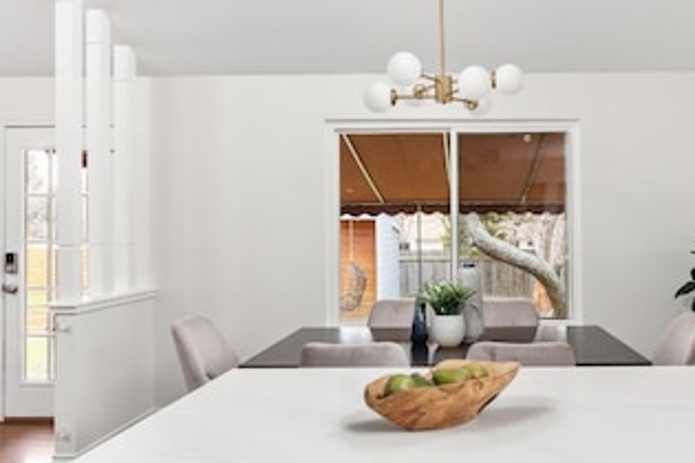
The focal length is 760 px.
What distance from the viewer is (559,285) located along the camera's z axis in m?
4.67

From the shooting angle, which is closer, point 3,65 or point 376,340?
point 376,340

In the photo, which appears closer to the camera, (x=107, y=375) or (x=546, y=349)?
(x=546, y=349)

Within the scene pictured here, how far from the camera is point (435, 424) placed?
122 cm

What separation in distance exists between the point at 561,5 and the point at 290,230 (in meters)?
2.11

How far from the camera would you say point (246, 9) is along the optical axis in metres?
4.27

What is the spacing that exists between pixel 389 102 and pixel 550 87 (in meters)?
1.90

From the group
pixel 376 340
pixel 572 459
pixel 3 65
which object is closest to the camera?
pixel 572 459

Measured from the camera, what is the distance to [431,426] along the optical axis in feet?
4.01

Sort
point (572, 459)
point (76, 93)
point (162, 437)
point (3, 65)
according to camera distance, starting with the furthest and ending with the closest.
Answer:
point (3, 65) → point (76, 93) → point (162, 437) → point (572, 459)

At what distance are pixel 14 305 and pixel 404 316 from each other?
2571mm

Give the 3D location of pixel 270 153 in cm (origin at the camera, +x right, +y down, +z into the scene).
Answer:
(-45, -48, 486)

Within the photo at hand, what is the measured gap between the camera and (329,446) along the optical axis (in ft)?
3.83

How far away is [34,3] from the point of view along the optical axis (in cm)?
434

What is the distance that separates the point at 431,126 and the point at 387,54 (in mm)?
575

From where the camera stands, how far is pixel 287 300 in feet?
15.9

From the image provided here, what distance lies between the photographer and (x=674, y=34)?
408 cm

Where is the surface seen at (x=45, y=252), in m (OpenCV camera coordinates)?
(-1.86, 0.13, 5.21)

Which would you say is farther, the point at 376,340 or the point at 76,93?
the point at 76,93

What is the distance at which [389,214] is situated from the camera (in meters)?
4.93

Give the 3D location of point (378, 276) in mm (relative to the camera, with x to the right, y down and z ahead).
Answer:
(213, 291, 4936)

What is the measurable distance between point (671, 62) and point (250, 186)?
2.68 metres

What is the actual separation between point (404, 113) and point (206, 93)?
122 cm
